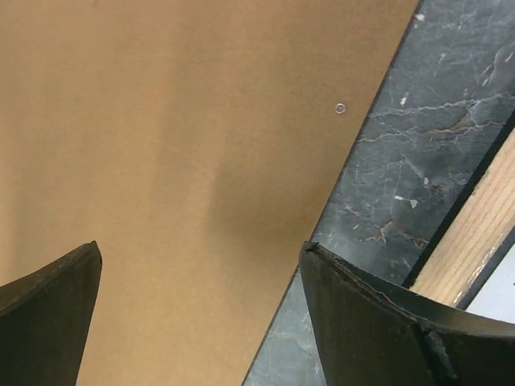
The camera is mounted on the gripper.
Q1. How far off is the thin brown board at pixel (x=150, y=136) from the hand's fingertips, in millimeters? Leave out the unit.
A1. 95

